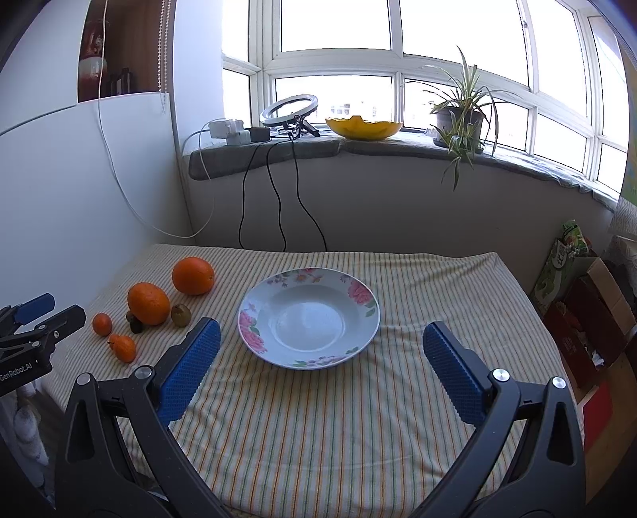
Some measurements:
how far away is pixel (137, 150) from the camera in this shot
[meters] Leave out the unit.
0.436
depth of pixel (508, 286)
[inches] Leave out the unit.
13.3
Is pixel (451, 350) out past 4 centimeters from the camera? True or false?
True.
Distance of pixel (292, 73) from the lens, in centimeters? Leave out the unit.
104.8
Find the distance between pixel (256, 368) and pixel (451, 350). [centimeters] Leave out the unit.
24.0
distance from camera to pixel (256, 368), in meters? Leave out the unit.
0.258
